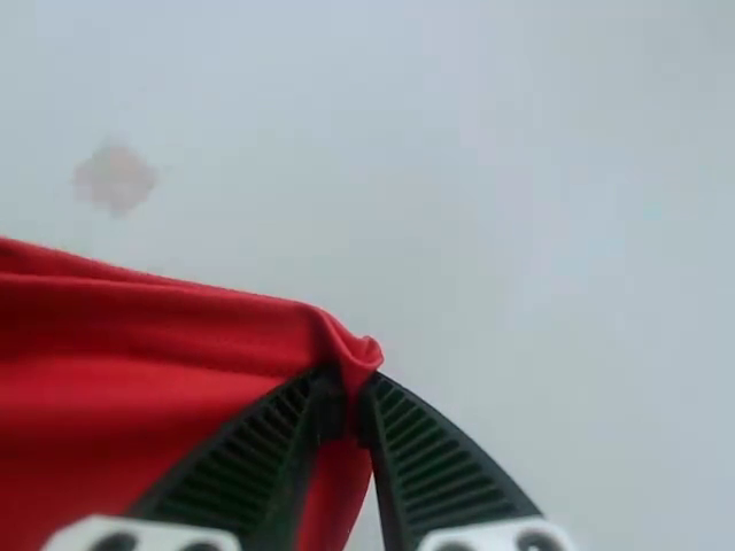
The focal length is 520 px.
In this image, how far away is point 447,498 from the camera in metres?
0.084

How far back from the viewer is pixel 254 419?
0.332 feet

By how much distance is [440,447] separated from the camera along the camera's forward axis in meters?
0.096

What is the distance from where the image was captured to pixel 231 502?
83mm

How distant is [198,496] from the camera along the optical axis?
0.081 meters

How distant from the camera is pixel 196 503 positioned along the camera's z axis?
0.264ft

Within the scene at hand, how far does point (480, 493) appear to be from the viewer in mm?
85
